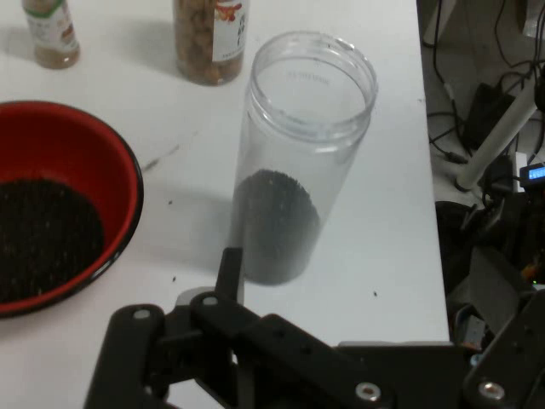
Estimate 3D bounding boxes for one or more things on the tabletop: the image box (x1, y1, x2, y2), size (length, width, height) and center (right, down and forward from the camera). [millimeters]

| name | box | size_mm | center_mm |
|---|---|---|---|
| clear plastic jar | [229, 32, 377, 284] | [62, 58, 175] | [9, -12, 315] |

